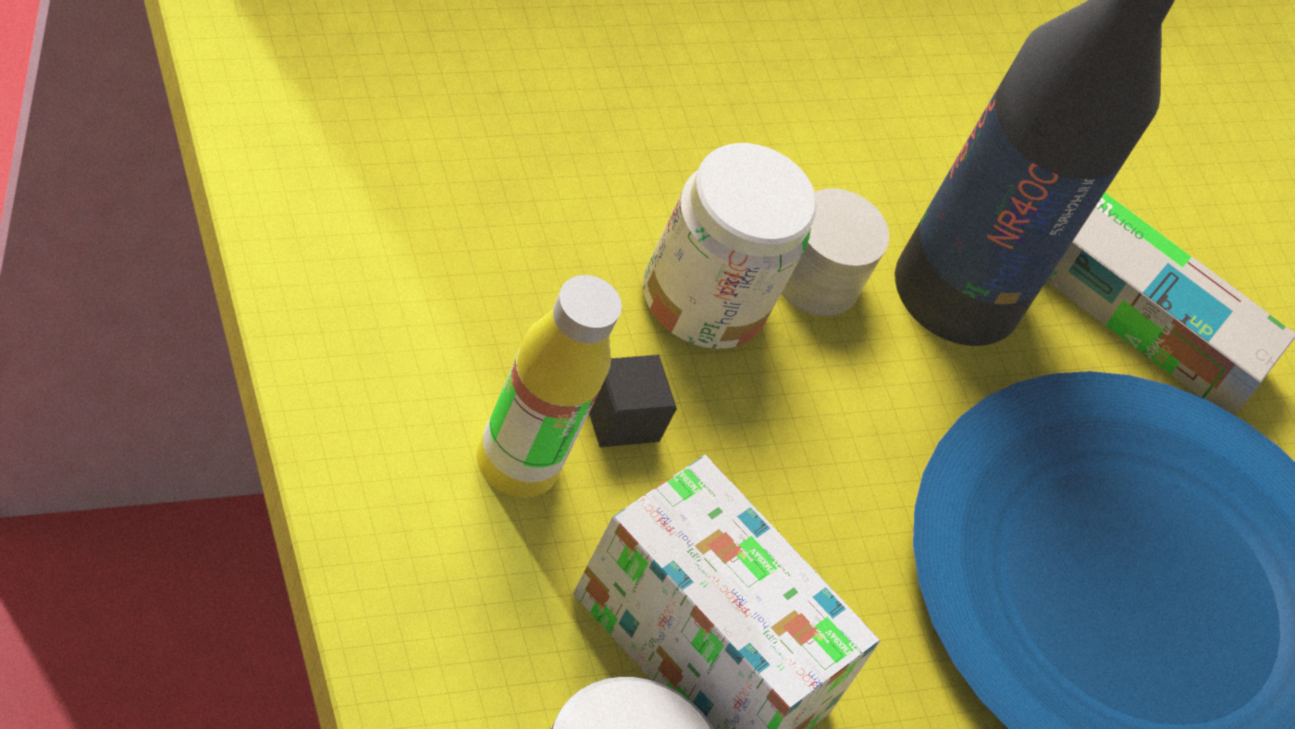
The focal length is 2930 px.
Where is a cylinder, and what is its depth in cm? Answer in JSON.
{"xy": [837, 253], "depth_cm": 155.8}
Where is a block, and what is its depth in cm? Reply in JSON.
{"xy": [633, 402], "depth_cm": 148.0}
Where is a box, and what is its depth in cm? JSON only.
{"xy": [1170, 306], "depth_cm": 161.6}
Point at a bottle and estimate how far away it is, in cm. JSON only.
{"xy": [549, 389], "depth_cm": 139.6}
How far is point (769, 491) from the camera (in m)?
1.515
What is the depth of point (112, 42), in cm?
185.9
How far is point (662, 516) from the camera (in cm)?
139.6
